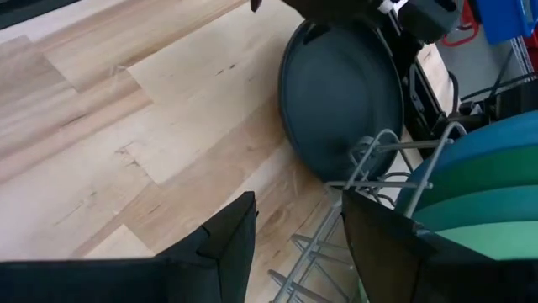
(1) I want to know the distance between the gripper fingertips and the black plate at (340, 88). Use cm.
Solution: 24.2 centimetres
